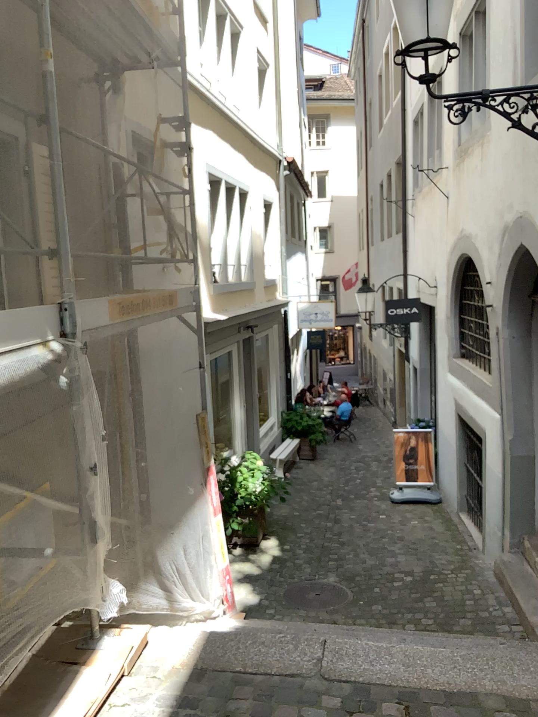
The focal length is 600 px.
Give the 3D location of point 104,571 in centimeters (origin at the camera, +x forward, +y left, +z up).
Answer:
(286, 80, -103)

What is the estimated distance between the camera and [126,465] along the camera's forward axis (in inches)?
134

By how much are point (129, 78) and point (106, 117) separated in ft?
1.68

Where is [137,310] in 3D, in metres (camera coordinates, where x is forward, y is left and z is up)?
(3.56, 0.79, 0.27)

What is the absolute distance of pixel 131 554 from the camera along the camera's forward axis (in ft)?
11.5

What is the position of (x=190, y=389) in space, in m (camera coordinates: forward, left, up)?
(4.25, 0.57, -0.23)

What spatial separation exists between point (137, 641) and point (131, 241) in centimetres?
215

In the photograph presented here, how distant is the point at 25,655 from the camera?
209cm

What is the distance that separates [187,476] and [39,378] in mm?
1889

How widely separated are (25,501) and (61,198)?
1.29 metres

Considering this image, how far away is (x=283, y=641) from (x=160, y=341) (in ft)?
6.39

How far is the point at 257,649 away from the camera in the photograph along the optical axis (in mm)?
2879

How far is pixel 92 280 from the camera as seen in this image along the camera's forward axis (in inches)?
116

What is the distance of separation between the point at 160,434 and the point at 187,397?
43 cm

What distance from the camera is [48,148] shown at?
8.18ft

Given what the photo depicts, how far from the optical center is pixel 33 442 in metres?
2.32

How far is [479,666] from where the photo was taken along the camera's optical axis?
2.67 metres

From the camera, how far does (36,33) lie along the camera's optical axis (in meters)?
2.44
